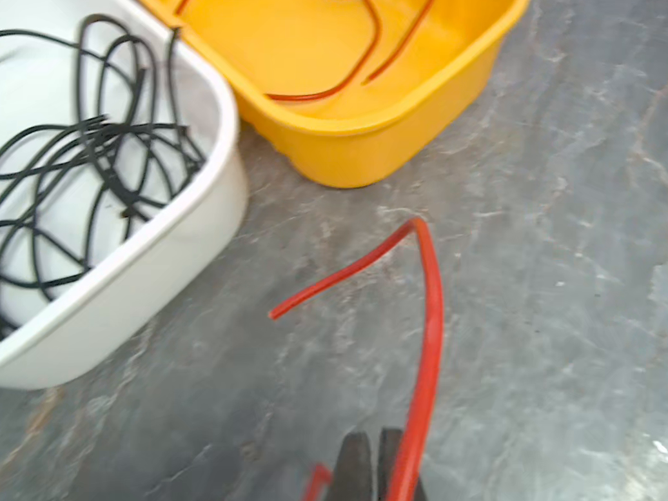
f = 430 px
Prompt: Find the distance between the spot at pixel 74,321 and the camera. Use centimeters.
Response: 17.2

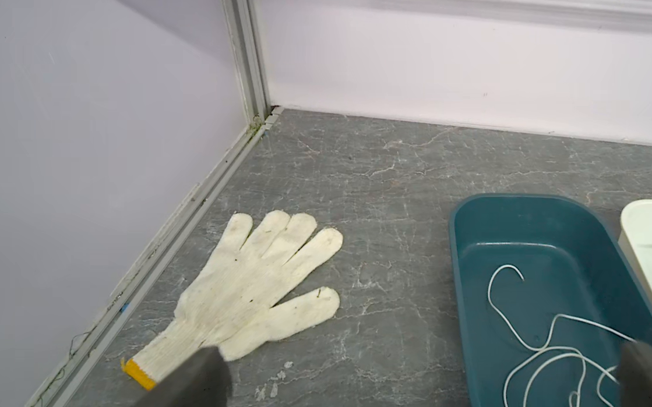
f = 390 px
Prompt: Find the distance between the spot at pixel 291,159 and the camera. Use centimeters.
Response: 59.8

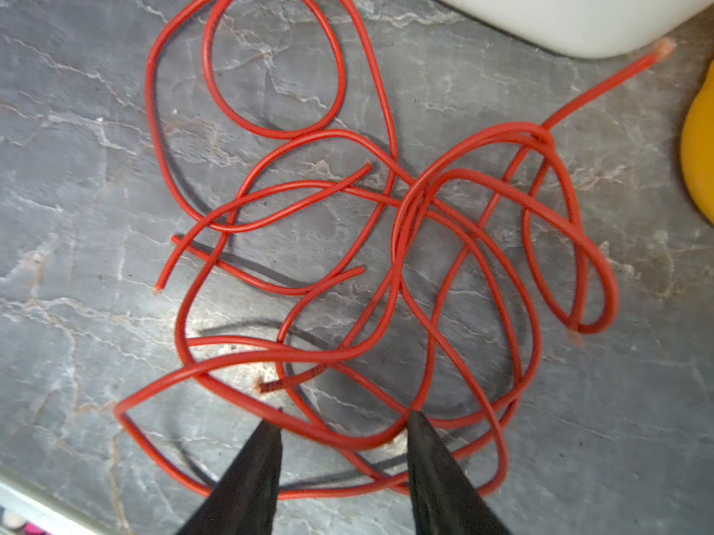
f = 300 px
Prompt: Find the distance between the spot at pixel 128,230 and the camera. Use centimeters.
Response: 12.8

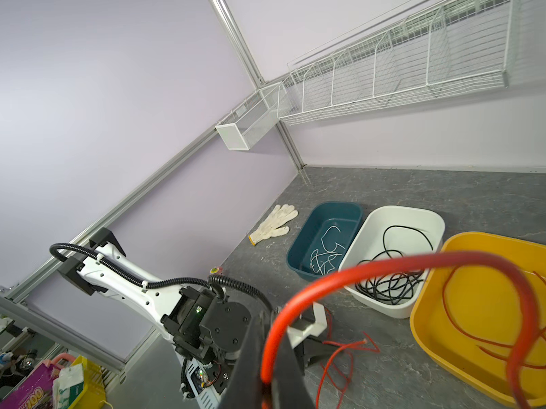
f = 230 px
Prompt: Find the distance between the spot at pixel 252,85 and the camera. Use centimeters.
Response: 95.4

